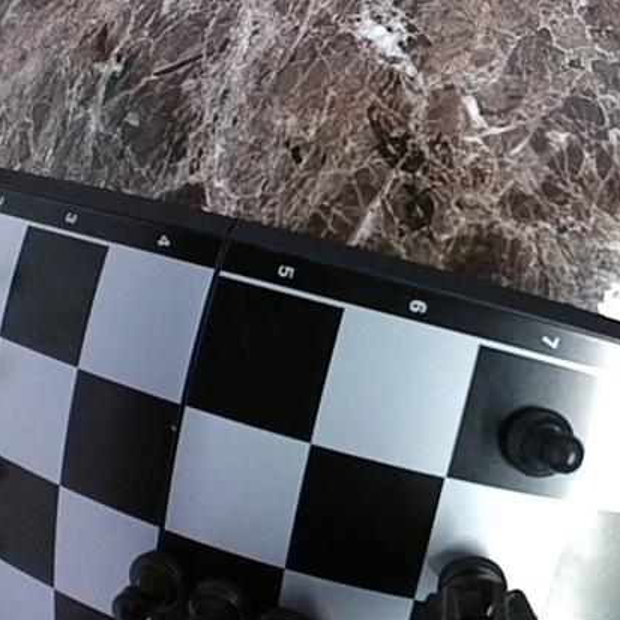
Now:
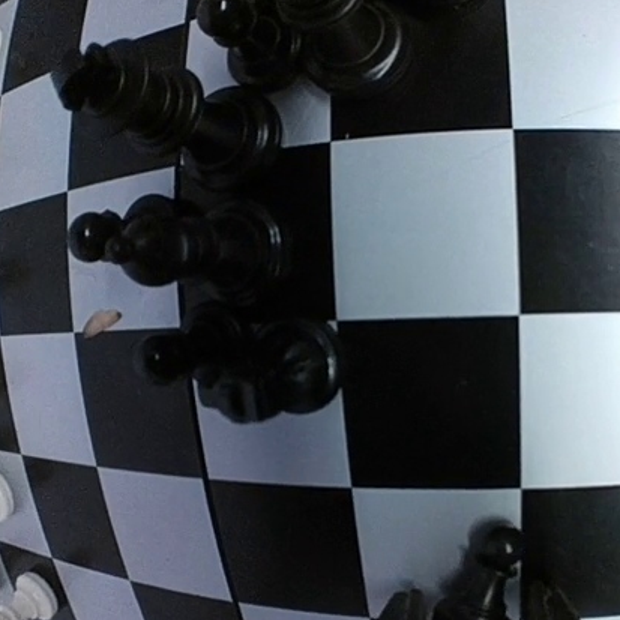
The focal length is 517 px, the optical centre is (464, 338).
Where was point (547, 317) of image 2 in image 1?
out of view
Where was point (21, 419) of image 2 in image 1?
out of view
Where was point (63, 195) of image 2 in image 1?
out of view
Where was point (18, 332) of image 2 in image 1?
out of view
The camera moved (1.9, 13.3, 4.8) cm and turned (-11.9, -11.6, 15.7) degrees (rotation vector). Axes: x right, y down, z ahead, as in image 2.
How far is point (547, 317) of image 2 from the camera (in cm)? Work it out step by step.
In image 1: out of view, so can't triangulate
Depth by eye ≈ 8.6 cm
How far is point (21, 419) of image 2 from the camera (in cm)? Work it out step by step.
In image 1: out of view, so can't triangulate
Depth by eye ≈ 9.7 cm
